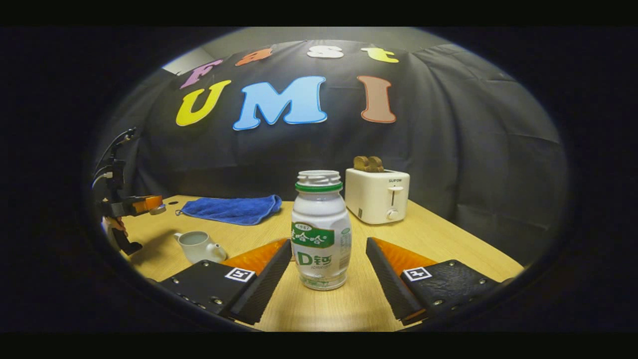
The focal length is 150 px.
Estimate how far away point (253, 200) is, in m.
0.454
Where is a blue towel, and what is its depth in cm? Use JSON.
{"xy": [238, 211], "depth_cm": 38.4}
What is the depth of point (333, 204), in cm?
13.2
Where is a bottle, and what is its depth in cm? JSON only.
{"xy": [322, 228], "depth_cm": 12.7}
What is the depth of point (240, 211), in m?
0.386
